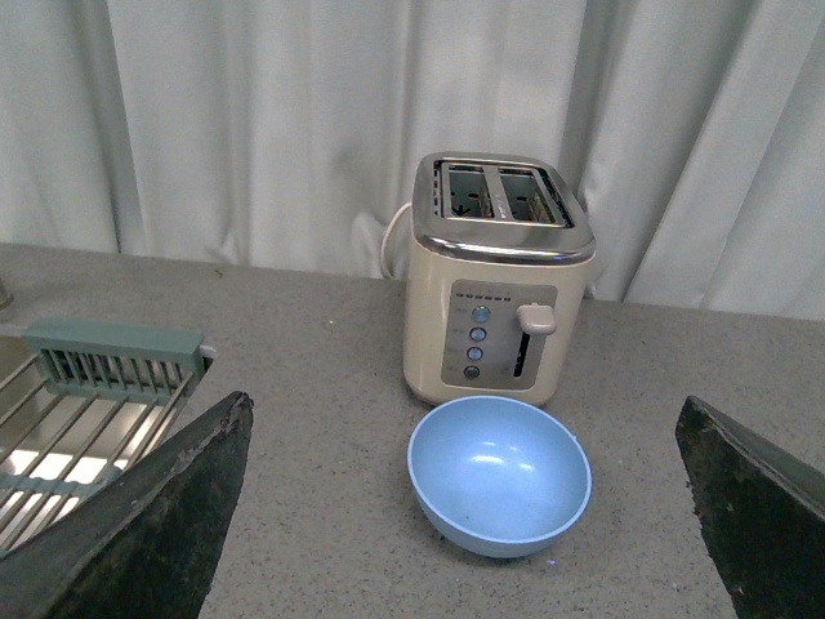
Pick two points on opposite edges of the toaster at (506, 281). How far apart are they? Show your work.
Real size: about 14.5 cm
Edge pixels: (407, 275), (585, 286)
Size in pixels = sqrt((585 - 407)^2 + (286 - 275)^2) = 178 px
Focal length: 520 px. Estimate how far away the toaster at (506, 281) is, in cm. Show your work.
Distance = focal length * real size / size in pixels = 520 * 14.5 / 178 = 42.4 cm
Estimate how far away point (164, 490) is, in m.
0.071
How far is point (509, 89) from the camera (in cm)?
54.2
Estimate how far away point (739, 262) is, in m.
0.633
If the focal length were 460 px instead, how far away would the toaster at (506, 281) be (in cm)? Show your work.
Distance = focal length * real size / size in pixels = 460 * 14.5 / 178 = 37.5 cm
